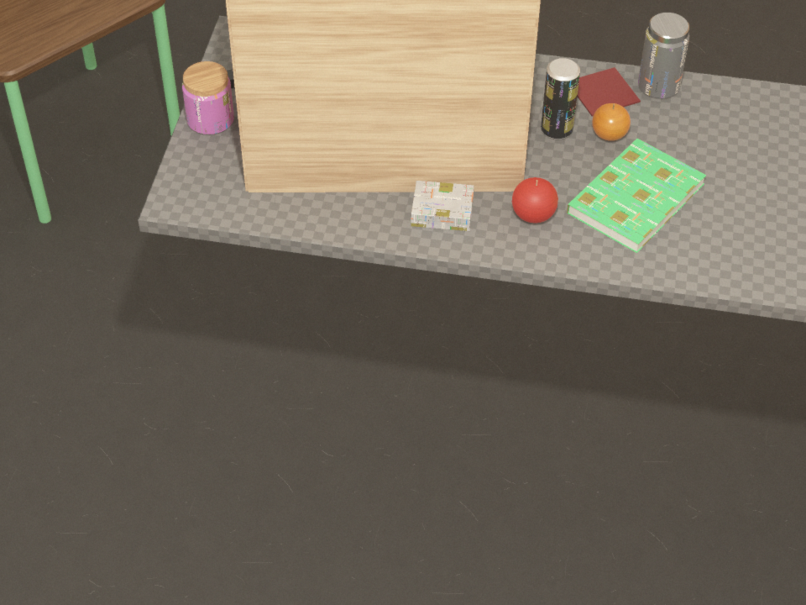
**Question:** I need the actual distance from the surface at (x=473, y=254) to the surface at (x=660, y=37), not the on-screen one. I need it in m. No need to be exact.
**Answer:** I get 0.5 m.

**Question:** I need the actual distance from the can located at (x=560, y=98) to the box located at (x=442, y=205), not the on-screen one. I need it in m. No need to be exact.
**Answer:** I get 0.3 m.

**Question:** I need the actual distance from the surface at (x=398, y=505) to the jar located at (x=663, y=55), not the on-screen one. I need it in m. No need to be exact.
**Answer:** I get 1.1 m.

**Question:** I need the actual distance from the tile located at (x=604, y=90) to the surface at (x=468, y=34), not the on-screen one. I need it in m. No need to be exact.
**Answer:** I get 0.5 m.

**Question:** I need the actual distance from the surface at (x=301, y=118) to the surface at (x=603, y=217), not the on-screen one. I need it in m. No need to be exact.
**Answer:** I get 0.5 m.

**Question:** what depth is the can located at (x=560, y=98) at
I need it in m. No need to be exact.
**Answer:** The can located at (x=560, y=98) sits about 2.4 m away.

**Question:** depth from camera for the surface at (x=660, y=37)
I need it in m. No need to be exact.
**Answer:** About 2.5 m from the camera.

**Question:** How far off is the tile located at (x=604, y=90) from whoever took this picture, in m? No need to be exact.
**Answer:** Depth: 2.6 m.

